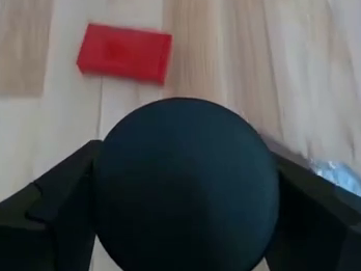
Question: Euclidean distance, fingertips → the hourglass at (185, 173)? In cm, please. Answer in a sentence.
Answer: The separation between the fingertips and the hourglass at (185, 173) measures 3.2cm.

